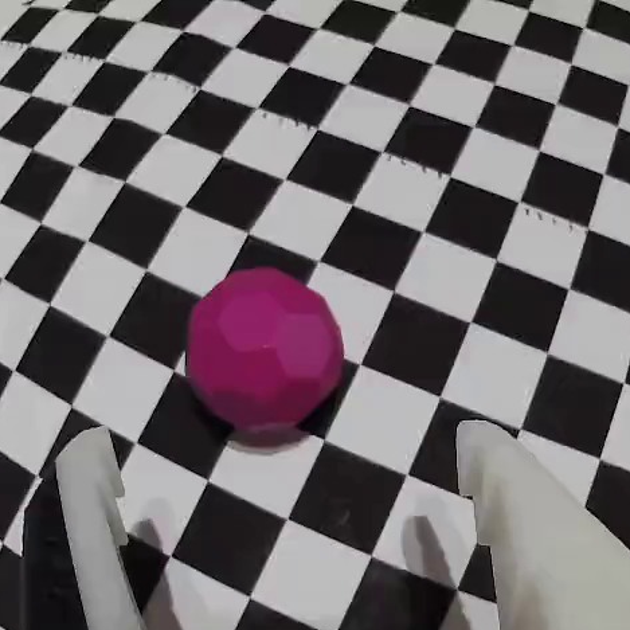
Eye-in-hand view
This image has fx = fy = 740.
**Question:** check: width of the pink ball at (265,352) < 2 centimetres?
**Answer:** nope

